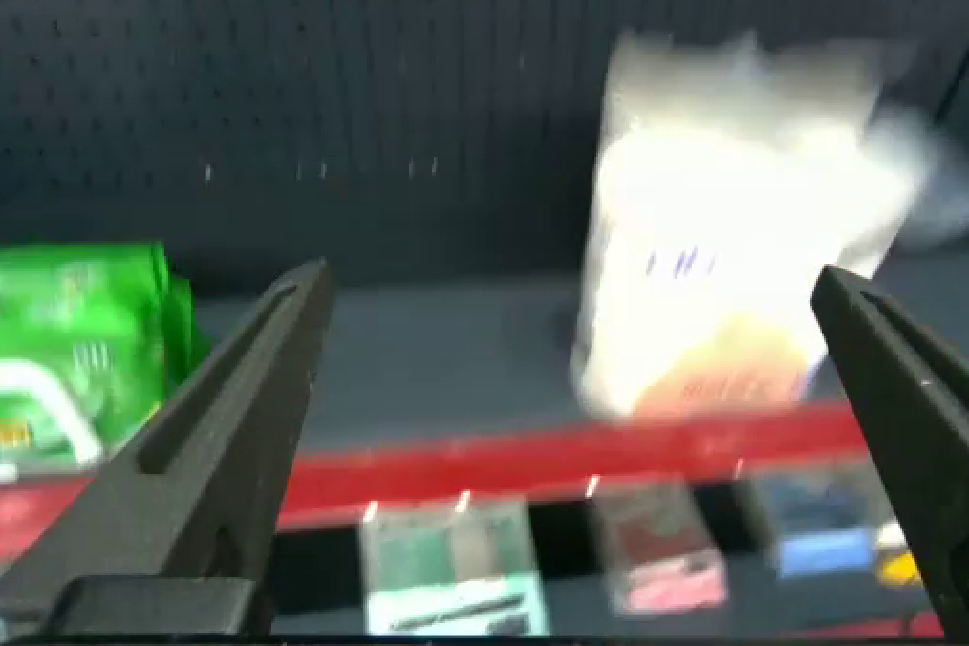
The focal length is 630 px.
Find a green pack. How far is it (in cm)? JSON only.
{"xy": [62, 343], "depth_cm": 27.5}
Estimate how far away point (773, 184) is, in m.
0.287
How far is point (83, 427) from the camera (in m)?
0.301
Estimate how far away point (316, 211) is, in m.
0.528
